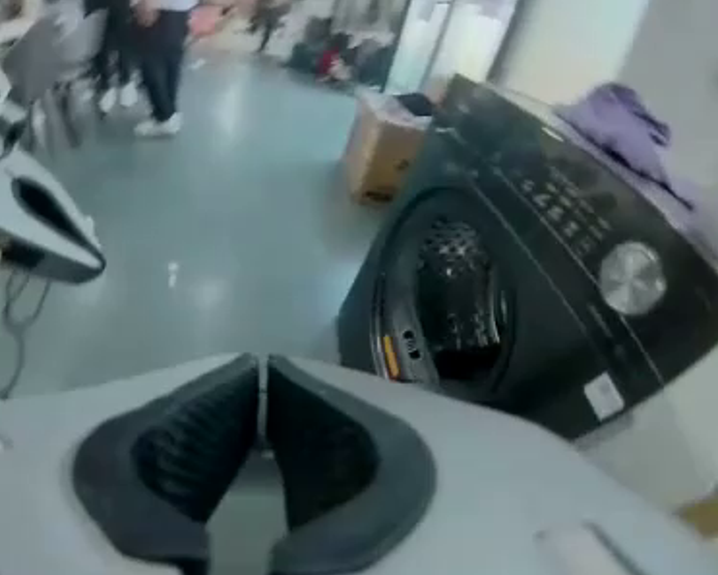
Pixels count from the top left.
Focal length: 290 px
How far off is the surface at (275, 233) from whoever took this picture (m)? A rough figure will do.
1.2
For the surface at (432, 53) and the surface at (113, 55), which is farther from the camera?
surface at (432, 53)
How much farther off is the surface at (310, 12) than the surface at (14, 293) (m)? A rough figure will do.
1.9
